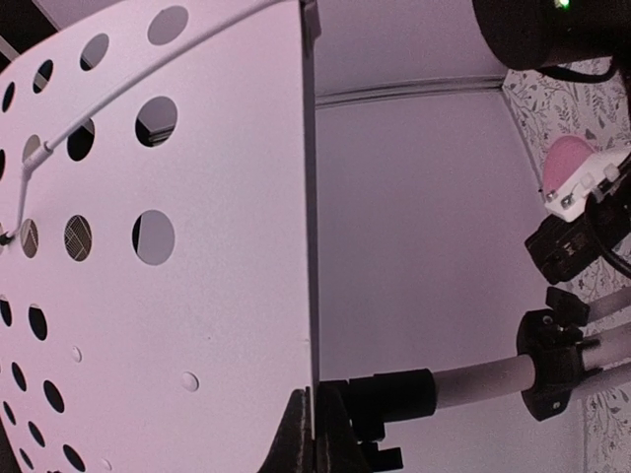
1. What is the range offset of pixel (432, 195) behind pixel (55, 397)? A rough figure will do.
~549mm
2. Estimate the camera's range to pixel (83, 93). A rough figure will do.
~119mm
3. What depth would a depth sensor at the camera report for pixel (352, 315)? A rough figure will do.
~633mm
